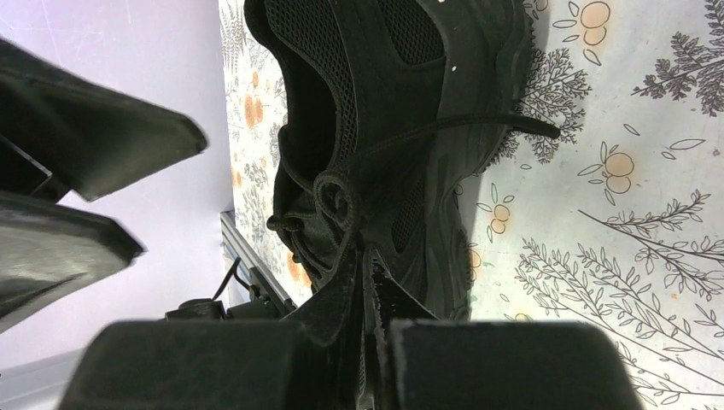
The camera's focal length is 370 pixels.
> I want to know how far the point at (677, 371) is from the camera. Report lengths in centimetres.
14.2 cm
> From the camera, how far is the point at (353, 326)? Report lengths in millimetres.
71 mm
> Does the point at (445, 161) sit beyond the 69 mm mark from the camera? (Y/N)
Y
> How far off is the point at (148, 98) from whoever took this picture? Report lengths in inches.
24.4 in
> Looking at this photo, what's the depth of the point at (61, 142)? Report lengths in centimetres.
13.4 cm
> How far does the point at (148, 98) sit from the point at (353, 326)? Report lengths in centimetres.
69.2 cm
